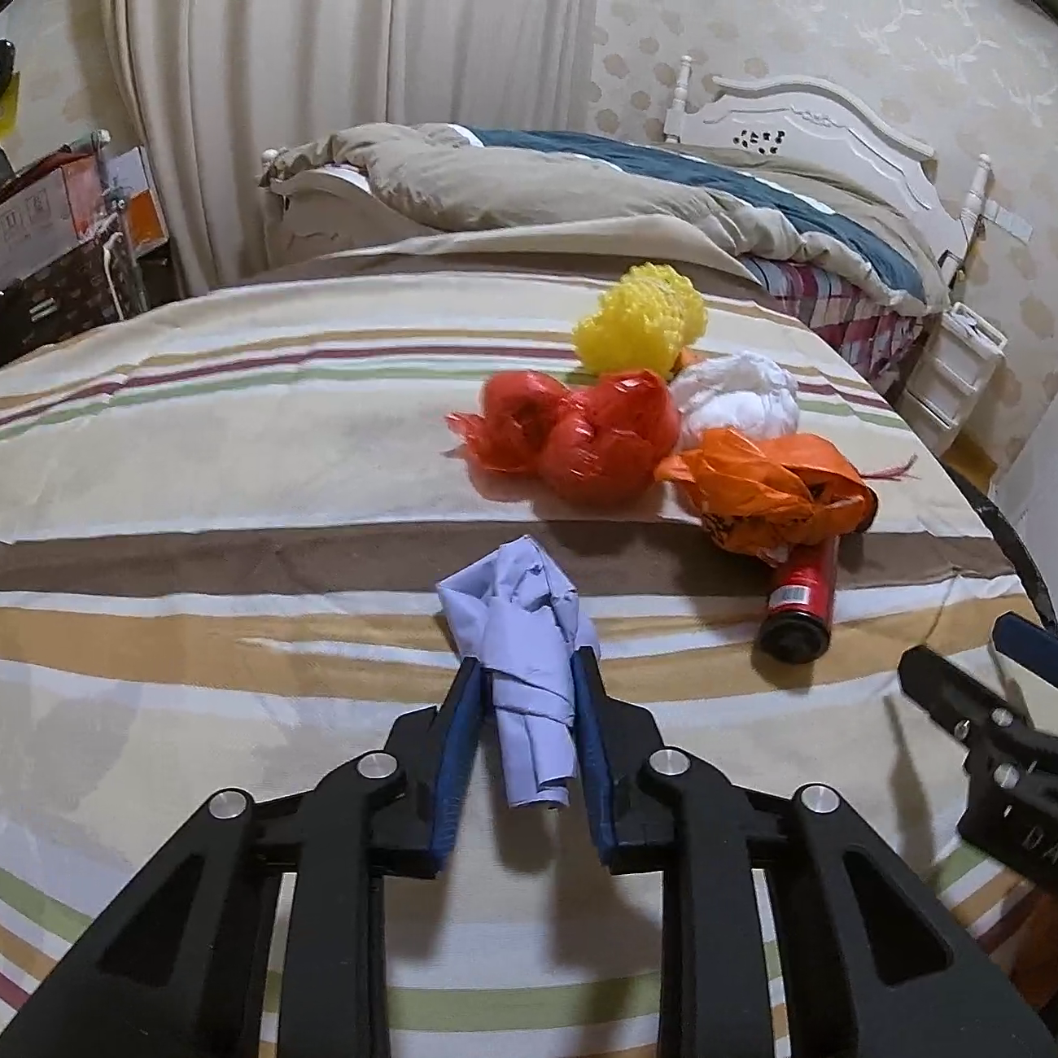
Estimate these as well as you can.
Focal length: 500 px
<question>To slide the red bottle at (802,601) away from the centre of the photo, which side of it should you push on, left or right?</question>
<answer>left</answer>
<question>Of the left or right border of the picture, which does the red bottle at (802,601) sit nearer to?</question>
<answer>right</answer>
